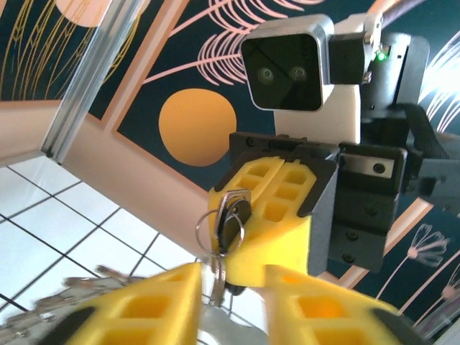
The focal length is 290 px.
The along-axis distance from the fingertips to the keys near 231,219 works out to 1.0 in.
